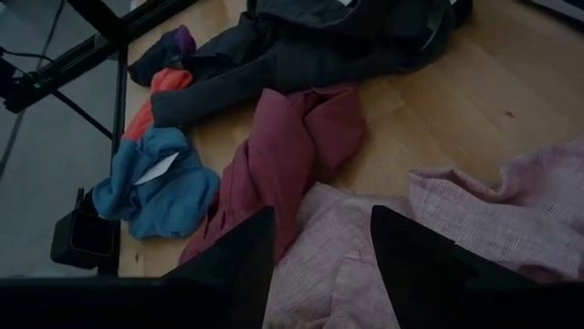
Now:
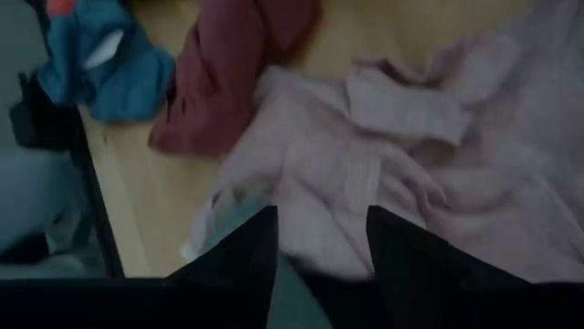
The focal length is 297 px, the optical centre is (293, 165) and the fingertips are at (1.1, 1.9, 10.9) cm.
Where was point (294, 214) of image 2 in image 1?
out of view
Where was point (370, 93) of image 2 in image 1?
[440, 206]
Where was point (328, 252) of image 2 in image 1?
out of view
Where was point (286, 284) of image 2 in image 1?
out of view
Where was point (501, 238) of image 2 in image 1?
out of view
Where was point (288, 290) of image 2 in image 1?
out of view
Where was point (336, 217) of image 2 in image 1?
out of view
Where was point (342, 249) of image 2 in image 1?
out of view
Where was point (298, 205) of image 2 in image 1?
out of view
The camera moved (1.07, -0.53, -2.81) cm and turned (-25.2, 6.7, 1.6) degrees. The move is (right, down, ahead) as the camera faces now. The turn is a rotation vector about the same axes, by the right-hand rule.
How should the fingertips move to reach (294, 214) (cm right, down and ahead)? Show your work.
Same point in image 1: out of view, so can't triangulate
Depth ≈ 20.3 cm
Right of the camera = (x - centre x) · depth / focal length = (294 - 293) · 20.3 / 297 = 0.1 cm
Down from the camera = (y - centre y) · depth / focal length = (214 - 165) · 20.3 / 297 = 3.3 cm
Offset = (right, down, depth) - fingertips = (0.1, 3.3, 20.3) - (1.1, 1.9, 10.9) = (-1.0, 1.4, 9.4) cm
Would the fingertips close on that exact spot? no
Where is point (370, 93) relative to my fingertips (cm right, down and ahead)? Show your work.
Same point in image 1: (440, 206)
Lens distortion: small
Corrected for the turn = (440, 206) rotated by (25.2, -6.7, -1.6) degrees = (403, 70)
Shift in x = 403 - 370 = 33 px
Pixels from centre = 403 - 293 = 110 px
Depth = (focal length · move right - pixels from centre · move ahead) / shift = (297 · 1.07 - 110 · (-2.81)) / 33 = (317.79 - (-309.1)) / 33 = 626.89 / 33 = 19.0 cm
Right of the camera = (x - centre x) · depth / focal length = (370 - 293) · 19.0 / 297 = 4.9 cm
Down from the camera = (y - centre y) · depth / focal length = (93 - 165) · 19.0 / 297 = -4.6 cm
Offset = (right, down, depth) - fingertips = (4.9, -4.6, 19.0) - (1.1, 1.9, 10.9) = (3.8, -6.5, 8.1) cm
Would the fingertips close on that exact spot? no
